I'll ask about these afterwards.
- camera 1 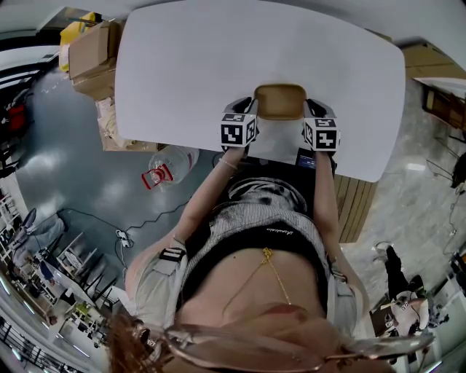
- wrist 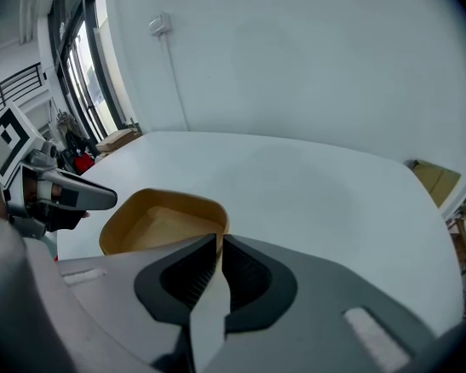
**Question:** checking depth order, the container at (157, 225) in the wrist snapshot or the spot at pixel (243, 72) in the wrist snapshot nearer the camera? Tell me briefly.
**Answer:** The container at (157, 225) in the wrist snapshot is closer to the camera.

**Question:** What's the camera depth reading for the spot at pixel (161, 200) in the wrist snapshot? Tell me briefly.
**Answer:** Its depth is about 0.183 metres.

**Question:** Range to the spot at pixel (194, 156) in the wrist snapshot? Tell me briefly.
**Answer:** The camera is 0.348 metres from the spot at pixel (194, 156) in the wrist snapshot.

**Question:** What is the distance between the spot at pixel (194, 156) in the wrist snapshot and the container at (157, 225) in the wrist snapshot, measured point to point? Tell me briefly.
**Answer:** roughly 0.230 metres

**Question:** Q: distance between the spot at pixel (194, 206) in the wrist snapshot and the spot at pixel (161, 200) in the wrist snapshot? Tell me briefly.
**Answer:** About 0.059 metres.

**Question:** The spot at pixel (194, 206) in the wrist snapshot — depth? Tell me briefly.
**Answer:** 0.173 metres from the camera.

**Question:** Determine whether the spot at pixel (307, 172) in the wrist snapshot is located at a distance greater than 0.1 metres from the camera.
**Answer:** Yes.

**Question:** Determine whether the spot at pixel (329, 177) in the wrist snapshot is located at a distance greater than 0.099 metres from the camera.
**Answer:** Yes.

